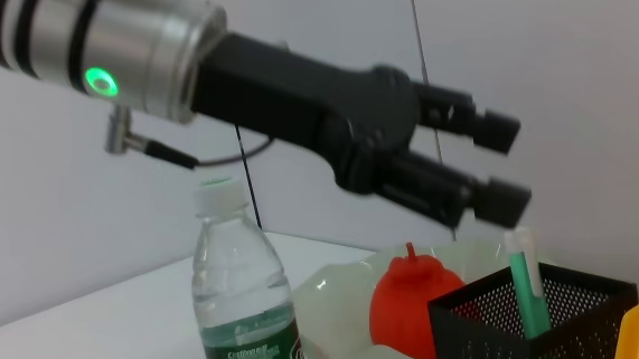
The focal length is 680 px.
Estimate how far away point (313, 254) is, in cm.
84.3
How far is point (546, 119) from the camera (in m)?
0.560
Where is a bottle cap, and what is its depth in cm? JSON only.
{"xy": [219, 197], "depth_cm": 40.3}
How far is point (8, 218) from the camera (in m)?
0.821
